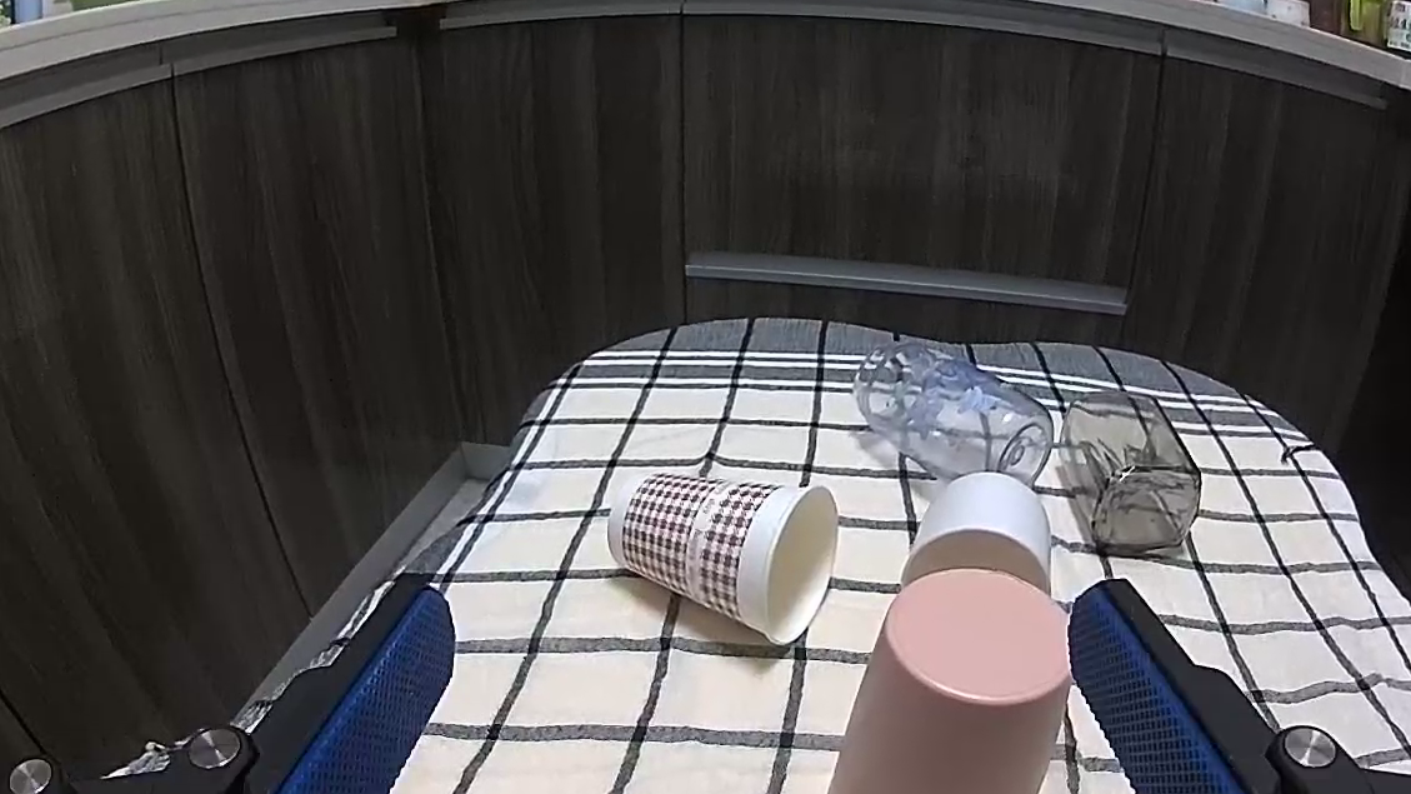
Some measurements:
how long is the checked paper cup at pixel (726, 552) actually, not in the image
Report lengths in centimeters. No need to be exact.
About 10 centimeters.
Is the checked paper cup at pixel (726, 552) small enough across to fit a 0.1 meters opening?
Yes.
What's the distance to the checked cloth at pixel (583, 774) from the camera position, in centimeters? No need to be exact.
About 26 centimeters.
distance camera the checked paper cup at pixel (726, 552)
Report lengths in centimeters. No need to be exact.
About 31 centimeters.
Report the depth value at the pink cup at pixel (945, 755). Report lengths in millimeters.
About 184 millimeters.
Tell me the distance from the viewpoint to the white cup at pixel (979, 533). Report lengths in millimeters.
About 306 millimeters.
